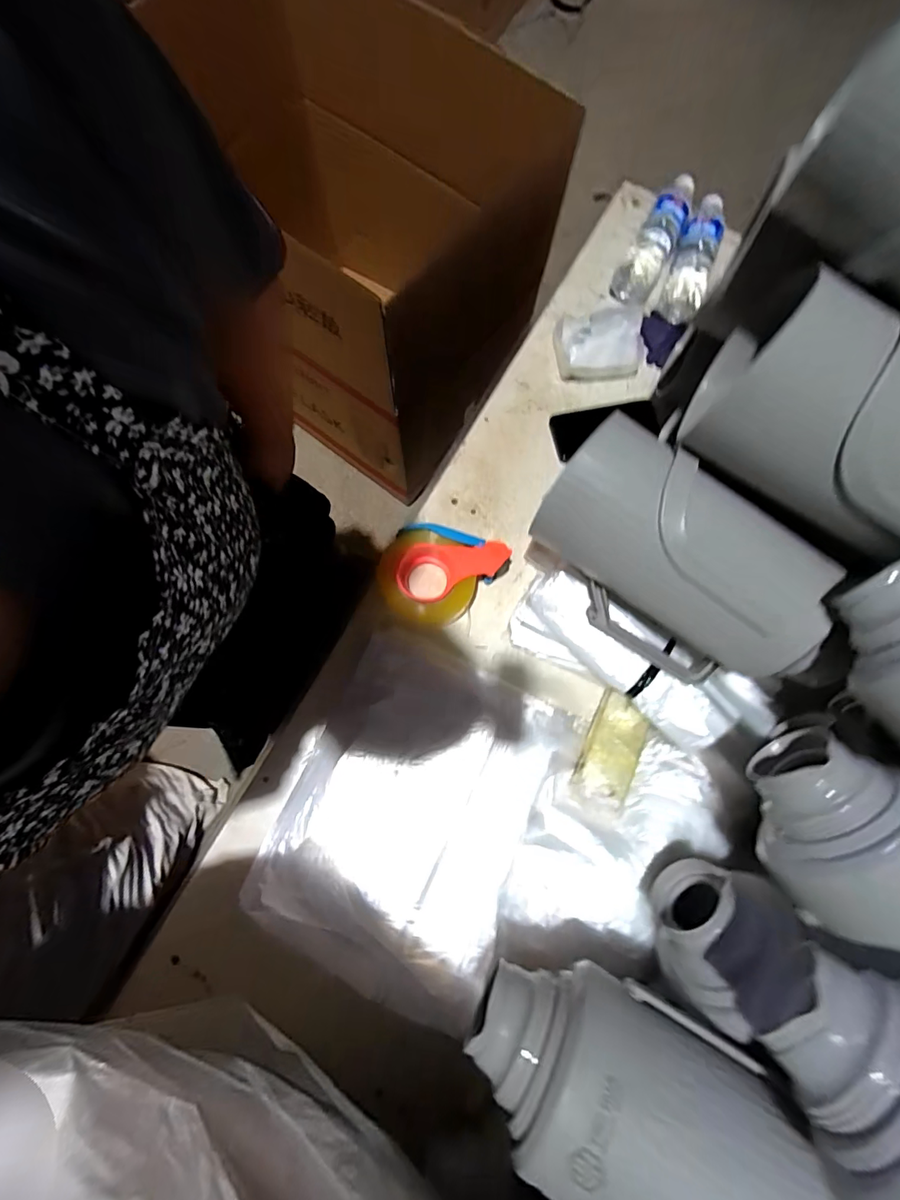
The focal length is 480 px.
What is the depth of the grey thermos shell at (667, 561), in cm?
53.1
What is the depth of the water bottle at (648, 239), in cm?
77.4
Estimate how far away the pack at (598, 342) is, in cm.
73.3
